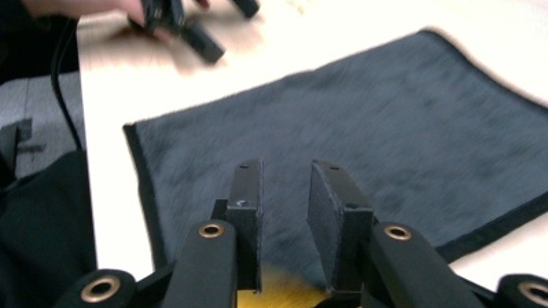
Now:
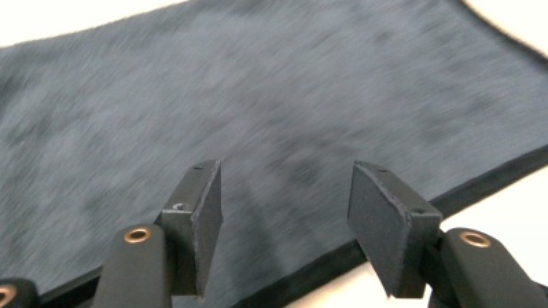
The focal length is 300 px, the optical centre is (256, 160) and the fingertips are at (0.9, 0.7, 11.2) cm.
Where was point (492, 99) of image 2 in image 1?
[526, 146]
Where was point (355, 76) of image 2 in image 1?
[414, 132]
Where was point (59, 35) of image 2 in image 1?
[190, 108]
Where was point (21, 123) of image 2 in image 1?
[175, 171]
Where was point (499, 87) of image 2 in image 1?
[530, 136]
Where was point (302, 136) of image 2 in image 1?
[384, 177]
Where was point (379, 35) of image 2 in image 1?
[426, 101]
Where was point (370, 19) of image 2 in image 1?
[417, 90]
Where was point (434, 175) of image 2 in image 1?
[493, 202]
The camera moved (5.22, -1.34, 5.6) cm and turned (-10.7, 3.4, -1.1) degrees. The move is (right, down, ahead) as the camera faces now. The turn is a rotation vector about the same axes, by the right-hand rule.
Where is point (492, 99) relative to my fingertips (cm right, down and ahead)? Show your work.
Match in image 1: (526, 146)
Lens distortion: small, but the parallax is too slight for a reliable depth
Estimated depth ~ 16.6 cm
Right of the camera = (x - centre x) * depth / focal length = (492 - 256) * 16.6 / 300 = 13.1 cm
Down from the camera = (y - centre y) * depth / focal length = (99 - 160) * 16.6 / 300 = -3.4 cm
From the fingertips = (right, down, depth) - fingertips = (13.1, -3.4, 16.6) - (0.9, 0.7, 11.2) = (12.2, -4.1, 5.4) cm
If I closed now, would that point be between the fingertips? no
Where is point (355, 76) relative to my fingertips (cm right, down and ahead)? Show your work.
Match in image 1: (414, 132)
Lens distortion: small
Corrected for the turn = (414, 132) rotated by (10.7, -3.4, 1.1) degrees = (398, 78)
Shift in x = 398 - 355 = 43 px
Pixels from centre = 398 - 256 = 142 px
Depth = (focal length * move right - pixels from centre * move ahead) / shift = (300 * 5.22 - 142 * 5.6) / 43 = (1566 - 795.2) / 43 = 770.8 / 43 = 17.9 cm
Right of the camera = (x - centre x) * depth / focal length = (355 - 256) * 17.9 / 300 = 5.9 cm
Down from the camera = (y - centre y) * depth / focal length = (76 - 160) * 17.9 / 300 = -5.0 cm
From the fingertips = (right, down, depth) - fingertips = (5.9, -5.0, 17.9) - (0.9, 0.7, 11.2) = (5.0, -5.7, 6.7) cm
If I closed now, would that point be between the fingertips? no
